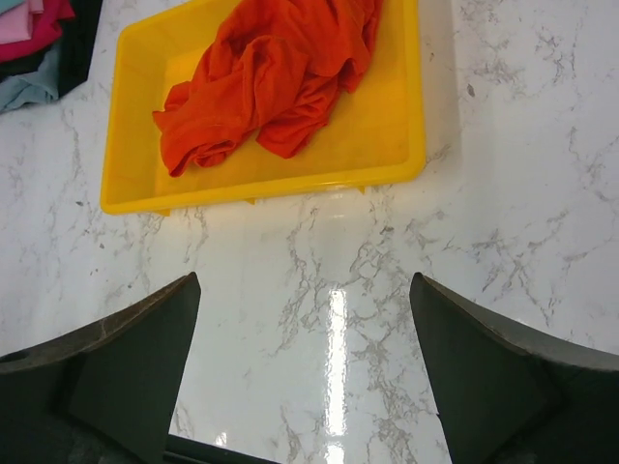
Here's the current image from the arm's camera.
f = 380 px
Relative to the jaws, the side-to-side position of the orange cloth near x=278, y=65 is 2.3 centimetres to the left.
The along-axis distance from the fingertips to the orange cloth near x=278, y=65 works out to 24.7 centimetres.
